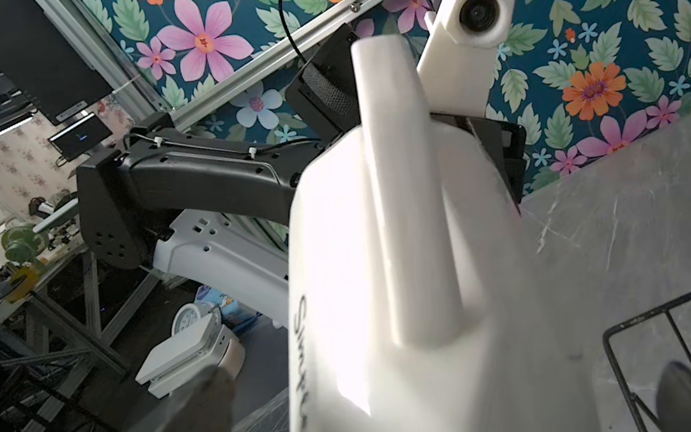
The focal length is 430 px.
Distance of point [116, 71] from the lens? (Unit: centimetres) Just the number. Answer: 74.1
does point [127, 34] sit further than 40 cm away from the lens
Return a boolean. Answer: true
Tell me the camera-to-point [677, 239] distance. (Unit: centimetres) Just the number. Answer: 44.1
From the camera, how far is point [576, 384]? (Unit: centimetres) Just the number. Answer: 9.5
